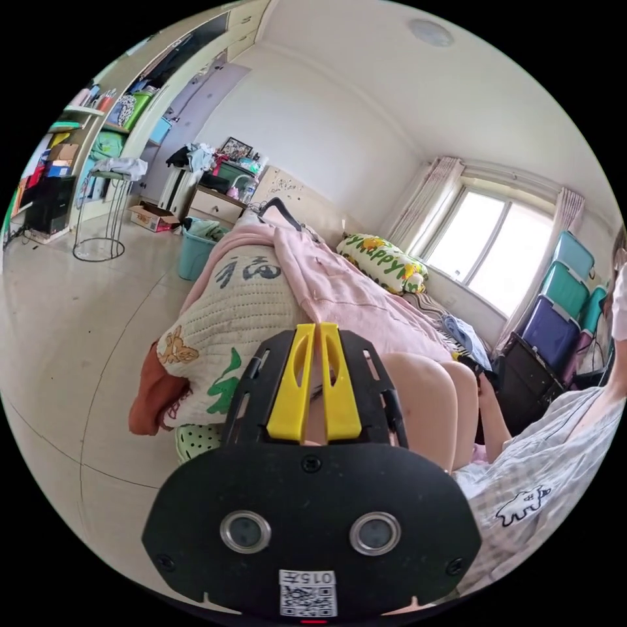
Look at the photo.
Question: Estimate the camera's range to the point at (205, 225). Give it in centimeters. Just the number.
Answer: 95.6

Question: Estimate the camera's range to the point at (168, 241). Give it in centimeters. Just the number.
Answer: 124.7

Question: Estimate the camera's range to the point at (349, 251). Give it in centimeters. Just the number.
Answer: 221.5

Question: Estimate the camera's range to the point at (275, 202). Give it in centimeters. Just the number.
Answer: 161.4

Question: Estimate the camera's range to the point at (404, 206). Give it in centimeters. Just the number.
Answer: 244.5

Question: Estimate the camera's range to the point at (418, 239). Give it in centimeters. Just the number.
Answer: 226.6

